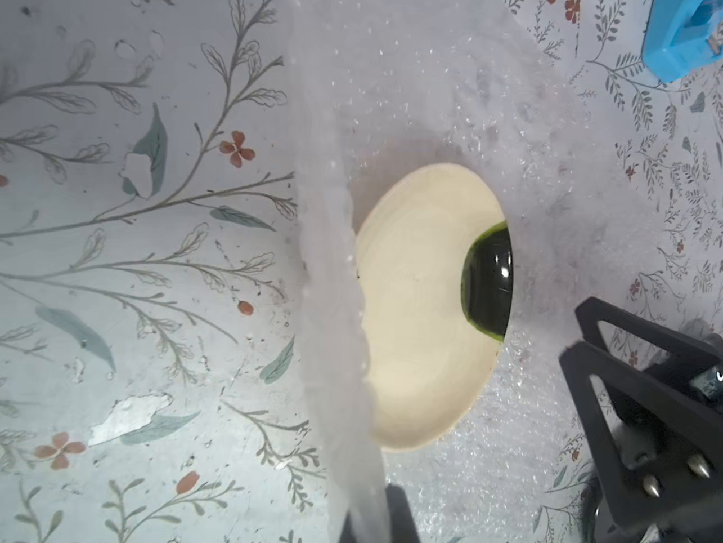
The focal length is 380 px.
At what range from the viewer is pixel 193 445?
183mm

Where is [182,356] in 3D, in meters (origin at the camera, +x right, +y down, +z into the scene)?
(-0.080, 0.036, 0.176)

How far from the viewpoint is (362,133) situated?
7.83 inches

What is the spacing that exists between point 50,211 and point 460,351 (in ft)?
0.718

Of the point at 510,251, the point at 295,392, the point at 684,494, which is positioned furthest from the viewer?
the point at 510,251

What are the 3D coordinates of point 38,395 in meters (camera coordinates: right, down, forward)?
(-0.125, 0.046, 0.156)

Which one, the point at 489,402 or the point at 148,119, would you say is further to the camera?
the point at 489,402

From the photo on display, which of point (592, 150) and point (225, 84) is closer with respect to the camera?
point (225, 84)

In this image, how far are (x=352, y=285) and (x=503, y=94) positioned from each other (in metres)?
0.149

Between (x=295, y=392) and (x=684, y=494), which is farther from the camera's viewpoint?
(x=295, y=392)

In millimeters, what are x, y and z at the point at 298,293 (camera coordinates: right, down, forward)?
(-31, 11, 195)

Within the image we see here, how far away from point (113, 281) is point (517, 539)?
14.20 inches

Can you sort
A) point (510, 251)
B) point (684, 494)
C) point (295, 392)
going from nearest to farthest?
point (684, 494), point (295, 392), point (510, 251)

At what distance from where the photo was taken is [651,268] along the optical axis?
1.136ft

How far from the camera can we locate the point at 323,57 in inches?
7.34

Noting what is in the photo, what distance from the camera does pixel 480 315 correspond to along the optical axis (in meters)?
0.249

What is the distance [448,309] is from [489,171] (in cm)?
8.7

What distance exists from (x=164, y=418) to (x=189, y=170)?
0.104 metres

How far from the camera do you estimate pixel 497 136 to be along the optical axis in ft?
0.779

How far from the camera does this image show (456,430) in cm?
25.7

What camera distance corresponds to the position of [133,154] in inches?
6.31

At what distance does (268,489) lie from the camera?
201mm

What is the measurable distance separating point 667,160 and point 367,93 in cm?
31.2
